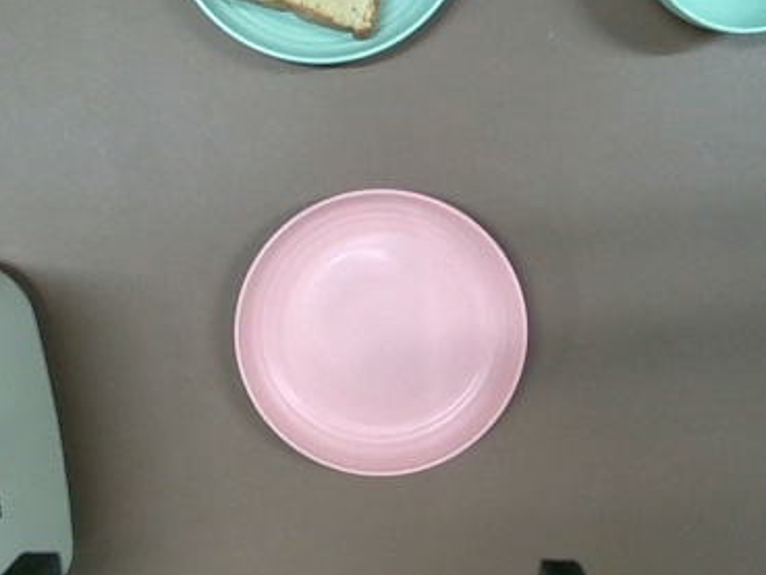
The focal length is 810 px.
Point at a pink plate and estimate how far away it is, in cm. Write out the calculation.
Position in the image: (380, 312)
Edges: (235, 333), (526, 333)
Span in pixels = 526 - 235 = 291 px
Physical span ≈ 19.9 cm
Depth = focal length · physical span / span in pixels = 810 · 19.9 / 291 = 55.4 cm
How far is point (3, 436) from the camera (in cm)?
48.0
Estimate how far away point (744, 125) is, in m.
0.543
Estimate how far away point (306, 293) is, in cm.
56.1
